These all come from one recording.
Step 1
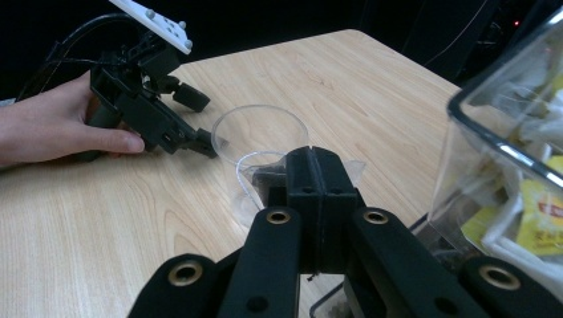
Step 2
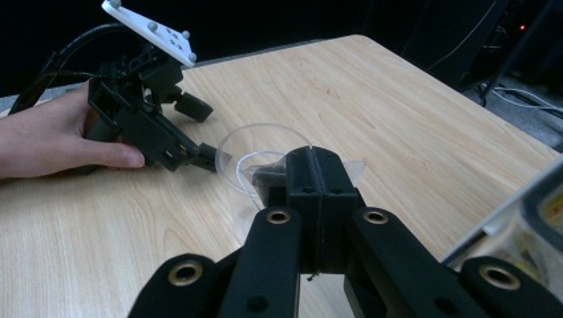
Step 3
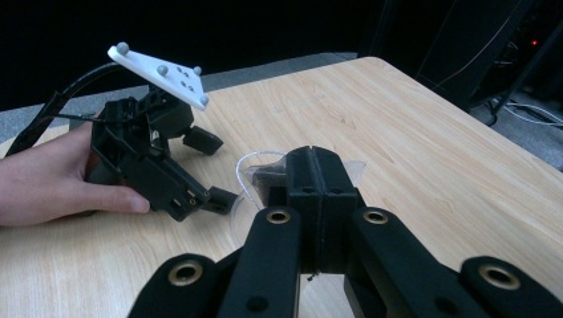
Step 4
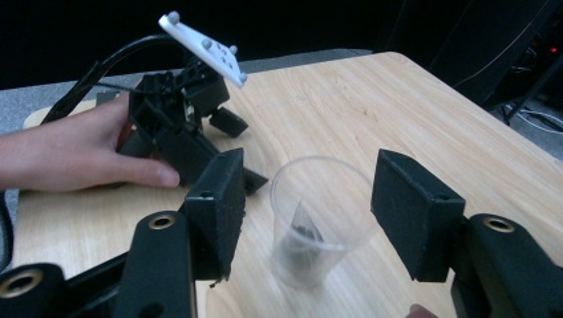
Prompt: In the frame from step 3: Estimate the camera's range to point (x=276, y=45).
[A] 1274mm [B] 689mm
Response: A

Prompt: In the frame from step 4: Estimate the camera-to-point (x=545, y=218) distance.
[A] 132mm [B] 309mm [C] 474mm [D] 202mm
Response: B

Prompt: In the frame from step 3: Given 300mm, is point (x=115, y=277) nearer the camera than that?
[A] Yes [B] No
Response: A

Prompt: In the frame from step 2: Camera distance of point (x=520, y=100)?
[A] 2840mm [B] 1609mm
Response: B

